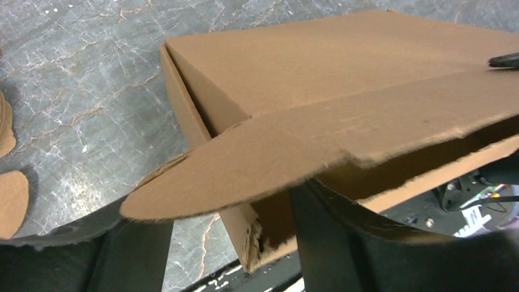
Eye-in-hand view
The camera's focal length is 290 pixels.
1. Looking at this frame, should the TCP go left to align with the box at (284, 95)? Return a boolean.
False
2. Give me the depth of the box at (284, 95). I need it in cm.
Approx. 13.2 centimetres.
